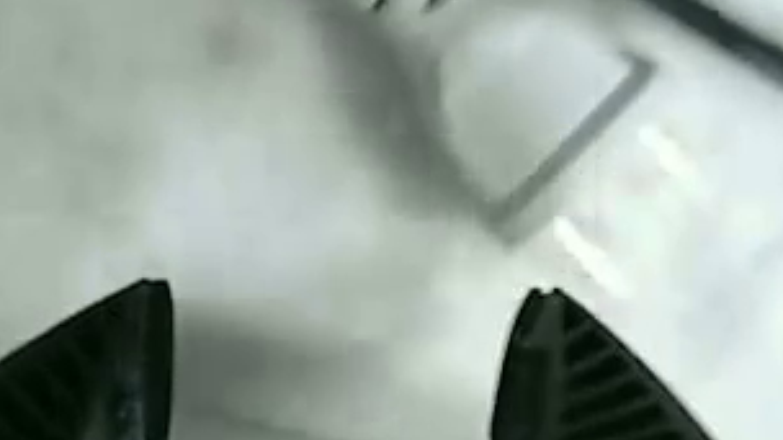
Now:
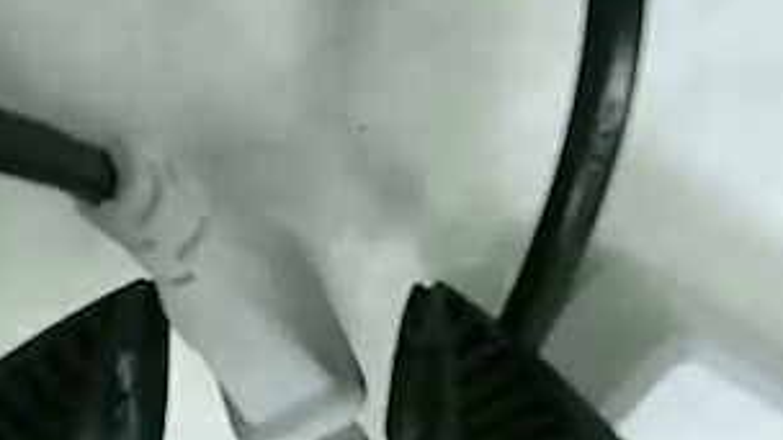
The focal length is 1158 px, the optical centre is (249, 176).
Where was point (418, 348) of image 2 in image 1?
on the gripper
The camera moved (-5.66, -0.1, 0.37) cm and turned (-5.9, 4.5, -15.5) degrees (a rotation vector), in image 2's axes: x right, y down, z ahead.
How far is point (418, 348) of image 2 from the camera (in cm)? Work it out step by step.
Same point in image 1: it moves with the camera, so can't triangulate
Estimated depth ≈ 12.0 cm
